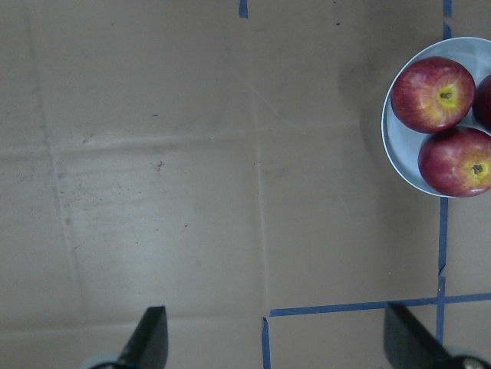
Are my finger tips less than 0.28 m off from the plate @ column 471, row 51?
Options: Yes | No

No

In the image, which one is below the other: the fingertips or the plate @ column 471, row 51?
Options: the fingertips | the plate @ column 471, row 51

the fingertips

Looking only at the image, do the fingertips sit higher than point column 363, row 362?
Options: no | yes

yes

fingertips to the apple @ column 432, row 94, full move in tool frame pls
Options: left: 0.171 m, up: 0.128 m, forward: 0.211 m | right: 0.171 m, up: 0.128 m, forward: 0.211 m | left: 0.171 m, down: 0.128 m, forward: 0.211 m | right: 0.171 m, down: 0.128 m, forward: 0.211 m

right: 0.171 m, up: 0.128 m, forward: 0.211 m

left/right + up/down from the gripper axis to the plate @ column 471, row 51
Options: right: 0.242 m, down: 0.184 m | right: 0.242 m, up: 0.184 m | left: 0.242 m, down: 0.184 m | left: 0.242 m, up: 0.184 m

right: 0.242 m, up: 0.184 m

